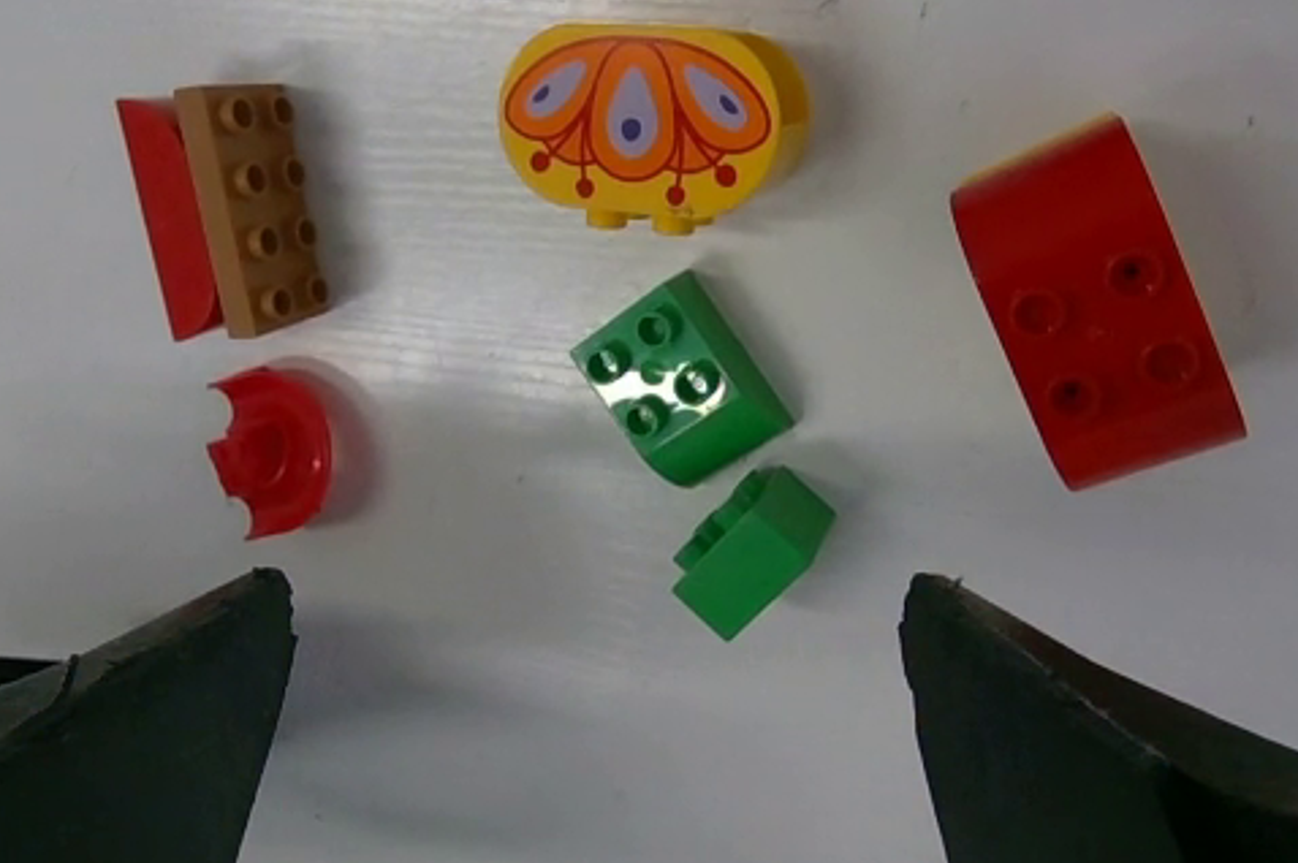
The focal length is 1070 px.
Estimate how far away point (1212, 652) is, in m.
0.251
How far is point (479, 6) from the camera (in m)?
0.261
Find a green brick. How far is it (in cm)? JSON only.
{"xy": [682, 389], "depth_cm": 25.4}
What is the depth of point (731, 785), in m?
0.312
